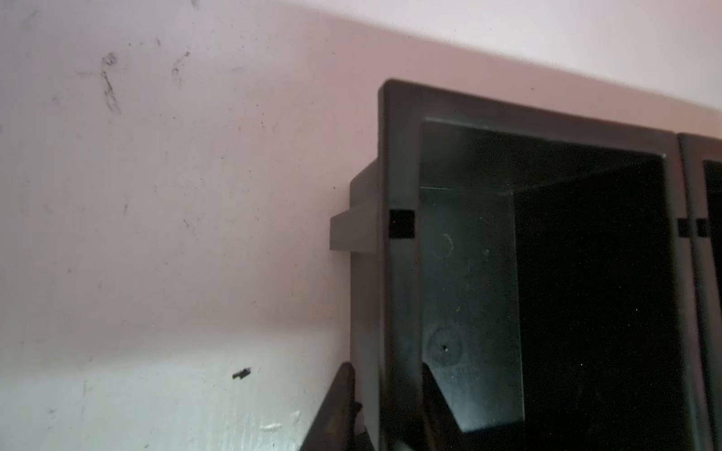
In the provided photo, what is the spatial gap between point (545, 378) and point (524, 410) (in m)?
0.024

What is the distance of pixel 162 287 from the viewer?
0.128 meters

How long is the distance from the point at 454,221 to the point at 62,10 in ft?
0.620

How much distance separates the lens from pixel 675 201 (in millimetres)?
106

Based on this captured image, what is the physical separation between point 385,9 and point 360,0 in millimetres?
14

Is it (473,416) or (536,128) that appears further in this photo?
(473,416)

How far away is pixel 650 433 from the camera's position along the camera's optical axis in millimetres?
115

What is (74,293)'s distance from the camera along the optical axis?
121 millimetres

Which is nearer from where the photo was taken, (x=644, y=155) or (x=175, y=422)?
(x=644, y=155)

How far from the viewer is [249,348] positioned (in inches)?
5.36

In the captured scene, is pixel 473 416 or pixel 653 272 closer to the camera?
pixel 653 272

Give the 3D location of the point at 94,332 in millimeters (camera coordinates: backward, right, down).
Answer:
(-122, -99, 37)

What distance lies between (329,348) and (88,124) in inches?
5.15

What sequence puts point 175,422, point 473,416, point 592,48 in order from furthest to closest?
1. point 592,48
2. point 473,416
3. point 175,422

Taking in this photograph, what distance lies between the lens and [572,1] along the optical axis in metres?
0.201

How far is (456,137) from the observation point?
9.3cm

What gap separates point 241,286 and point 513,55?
0.652ft

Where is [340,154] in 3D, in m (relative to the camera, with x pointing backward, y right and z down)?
(-0.150, -0.009, -0.033)

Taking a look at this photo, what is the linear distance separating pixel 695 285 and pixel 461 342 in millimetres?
97

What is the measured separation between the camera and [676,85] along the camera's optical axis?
22.8 cm

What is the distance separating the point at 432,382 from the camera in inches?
3.26

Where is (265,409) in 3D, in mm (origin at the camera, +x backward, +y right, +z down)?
(-137, -40, 73)

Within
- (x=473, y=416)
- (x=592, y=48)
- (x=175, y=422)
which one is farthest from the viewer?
(x=592, y=48)
